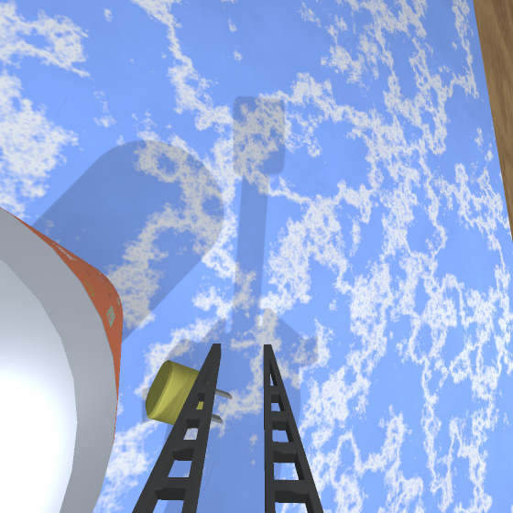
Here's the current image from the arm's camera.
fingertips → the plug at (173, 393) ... 1.5 inches.
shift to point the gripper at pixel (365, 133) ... Right 4.3 inches, up 3.8 inches.
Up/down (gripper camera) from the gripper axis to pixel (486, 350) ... Down.
